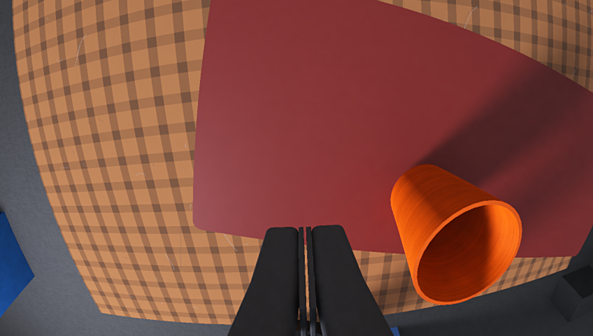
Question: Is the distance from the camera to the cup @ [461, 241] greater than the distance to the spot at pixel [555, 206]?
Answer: No.

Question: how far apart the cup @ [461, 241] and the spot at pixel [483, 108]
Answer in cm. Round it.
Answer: 12 cm.

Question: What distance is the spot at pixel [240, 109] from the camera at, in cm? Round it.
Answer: 24 cm.

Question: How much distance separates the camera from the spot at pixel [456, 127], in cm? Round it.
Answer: 25 cm.

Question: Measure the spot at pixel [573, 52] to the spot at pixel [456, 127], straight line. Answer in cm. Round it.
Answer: 18 cm.

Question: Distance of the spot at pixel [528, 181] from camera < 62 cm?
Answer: Yes.

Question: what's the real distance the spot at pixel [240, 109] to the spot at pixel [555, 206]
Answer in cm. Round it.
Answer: 39 cm.

